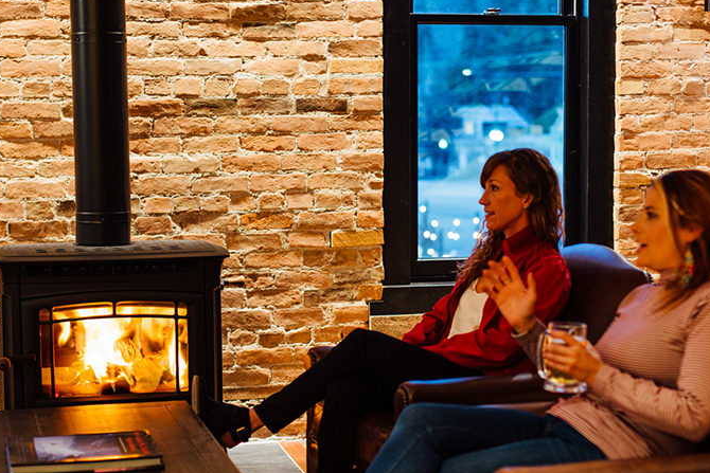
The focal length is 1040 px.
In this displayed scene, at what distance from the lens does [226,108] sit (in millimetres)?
4156

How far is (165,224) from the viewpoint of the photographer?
13.6ft

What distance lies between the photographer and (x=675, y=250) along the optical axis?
7.32 feet

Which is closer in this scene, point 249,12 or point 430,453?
point 430,453

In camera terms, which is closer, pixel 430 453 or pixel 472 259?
pixel 430 453

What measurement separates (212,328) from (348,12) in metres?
1.47

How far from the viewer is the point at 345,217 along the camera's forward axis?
14.0ft

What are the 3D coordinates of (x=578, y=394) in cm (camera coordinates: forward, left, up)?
(231, -50, -35)

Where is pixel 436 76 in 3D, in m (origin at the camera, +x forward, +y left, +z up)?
(4.45, -0.35, 0.68)

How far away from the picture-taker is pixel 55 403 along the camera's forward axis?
136 inches

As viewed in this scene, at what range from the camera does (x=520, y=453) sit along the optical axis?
2.25 meters

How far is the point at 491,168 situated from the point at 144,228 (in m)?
1.61

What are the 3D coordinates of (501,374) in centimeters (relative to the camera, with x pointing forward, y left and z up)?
(295, -42, -39)

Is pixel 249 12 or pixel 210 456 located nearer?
pixel 210 456

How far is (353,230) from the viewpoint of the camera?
4.29 meters

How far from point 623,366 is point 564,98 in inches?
97.9

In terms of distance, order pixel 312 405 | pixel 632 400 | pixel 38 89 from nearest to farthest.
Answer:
pixel 632 400, pixel 312 405, pixel 38 89

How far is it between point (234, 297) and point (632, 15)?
6.76ft

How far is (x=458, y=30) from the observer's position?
444cm

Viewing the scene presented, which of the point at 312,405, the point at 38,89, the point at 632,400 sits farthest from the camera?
the point at 38,89

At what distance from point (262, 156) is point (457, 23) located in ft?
3.34

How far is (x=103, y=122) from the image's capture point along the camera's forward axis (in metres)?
3.54

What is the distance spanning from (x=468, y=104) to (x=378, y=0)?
1.98 feet
